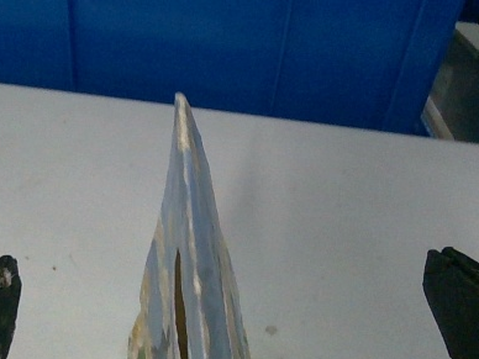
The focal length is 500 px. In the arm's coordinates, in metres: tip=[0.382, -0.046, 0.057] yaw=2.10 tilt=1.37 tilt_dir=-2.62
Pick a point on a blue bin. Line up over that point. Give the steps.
Blue bin: at (296, 6)
Spot straight below the gripper: (223, 295)
Offset right in the picture ≈ 0.087 m
Offset up in the picture ≈ 0.319 m
Picture right, in the arm's axes = (cos(yaw), sin(yaw)) = (cos(2.10), sin(2.10)) = (-0.505, 0.863)
Picture up, in the arm's axes = (-sin(yaw), cos(yaw)) = (-0.863, -0.505)
Move = offset right × picture right + offset up × picture up = 0.087 × (-0.505, 0.863) + 0.319 × (-0.863, -0.505) = (-0.319, -0.086) m
New position = tip + move = (0.382, -0.046) + (-0.319, -0.086) = (0.063, -0.132) m
Length of the move = √((-0.319)² + (-0.086)²) = 0.330 m
Already lined up (within 0.02 m)? 0.330 ≥ 0.02, so no
